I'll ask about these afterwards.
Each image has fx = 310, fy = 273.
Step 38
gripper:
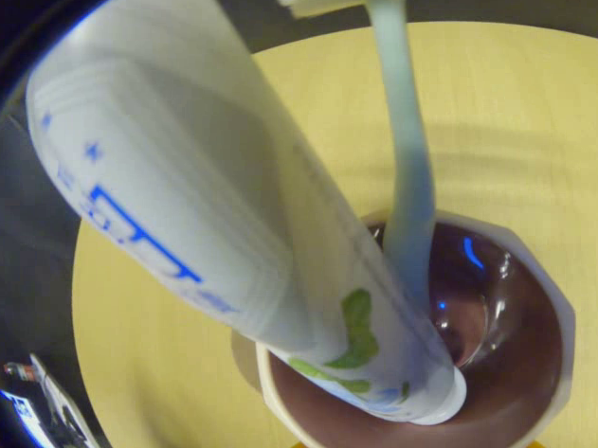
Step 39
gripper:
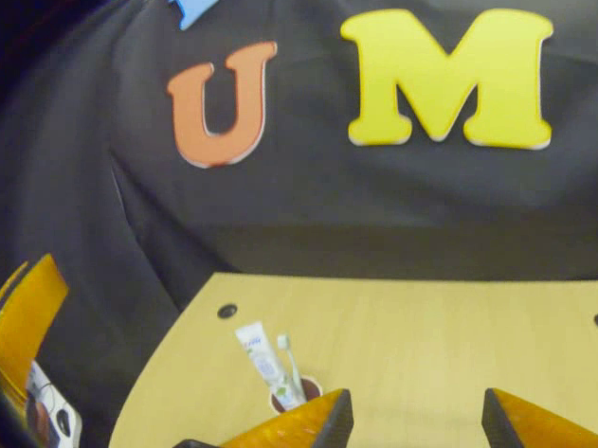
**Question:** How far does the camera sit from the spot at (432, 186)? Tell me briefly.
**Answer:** 52.1 cm from the camera.

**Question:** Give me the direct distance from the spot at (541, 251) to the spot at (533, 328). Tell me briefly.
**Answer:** My estimate is 18.9 cm.

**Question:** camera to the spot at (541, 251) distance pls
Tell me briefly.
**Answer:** It's about 47.5 cm away.

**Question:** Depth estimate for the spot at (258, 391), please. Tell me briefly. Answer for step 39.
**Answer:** Roughly 47.8 cm.

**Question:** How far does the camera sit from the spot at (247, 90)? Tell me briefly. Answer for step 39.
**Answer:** The camera is 59.8 cm from the spot at (247, 90).

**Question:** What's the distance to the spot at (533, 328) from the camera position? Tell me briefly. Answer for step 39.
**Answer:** Roughly 42.0 cm.

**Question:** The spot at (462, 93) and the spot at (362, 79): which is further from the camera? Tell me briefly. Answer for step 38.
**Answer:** The spot at (362, 79), by depth.

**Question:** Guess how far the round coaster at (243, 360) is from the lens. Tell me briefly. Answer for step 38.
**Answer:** It's about 23.0 cm away.

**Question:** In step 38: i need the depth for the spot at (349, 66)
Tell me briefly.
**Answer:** The camera is 29.6 cm from the spot at (349, 66).

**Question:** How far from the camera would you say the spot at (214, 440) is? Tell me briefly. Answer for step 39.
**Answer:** The depth is 39.0 cm.

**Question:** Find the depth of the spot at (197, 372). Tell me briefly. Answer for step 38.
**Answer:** I'd say 24.9 cm.

